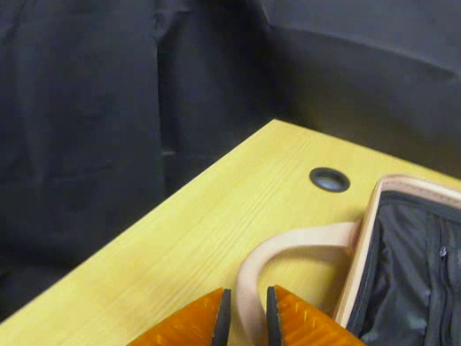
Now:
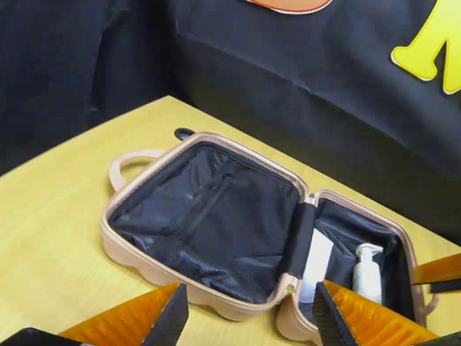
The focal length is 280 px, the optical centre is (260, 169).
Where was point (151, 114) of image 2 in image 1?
[263, 151]
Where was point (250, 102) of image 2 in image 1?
[407, 113]
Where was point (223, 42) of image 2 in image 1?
[346, 26]
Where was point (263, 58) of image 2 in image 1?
[413, 44]
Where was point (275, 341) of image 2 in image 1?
out of view
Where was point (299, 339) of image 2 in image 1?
out of view
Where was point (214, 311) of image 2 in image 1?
out of view
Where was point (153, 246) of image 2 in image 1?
out of view
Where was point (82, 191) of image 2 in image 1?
out of view
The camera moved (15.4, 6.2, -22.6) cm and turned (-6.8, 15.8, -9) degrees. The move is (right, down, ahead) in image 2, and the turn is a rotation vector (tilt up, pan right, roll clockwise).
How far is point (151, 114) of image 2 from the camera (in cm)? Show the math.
Match in image 1: (263, 151)
Lens distortion: too large to triangulate
Depth ≈ 57.3 cm
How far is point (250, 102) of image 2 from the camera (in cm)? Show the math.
Match in image 1: (407, 113)
Lens distortion: too large to triangulate
Depth ≈ 64.2 cm
